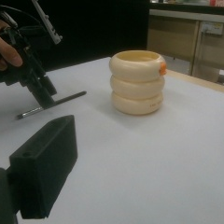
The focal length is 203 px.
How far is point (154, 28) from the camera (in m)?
1.729
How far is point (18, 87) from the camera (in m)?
0.470
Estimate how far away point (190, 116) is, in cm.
37.6
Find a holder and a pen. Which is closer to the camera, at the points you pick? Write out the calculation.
Holder: pixel (137, 84), depth: about 34.1 cm
Pen: pixel (63, 99), depth: about 42.0 cm
Depths: 34.1 < 42.0
Closer: holder
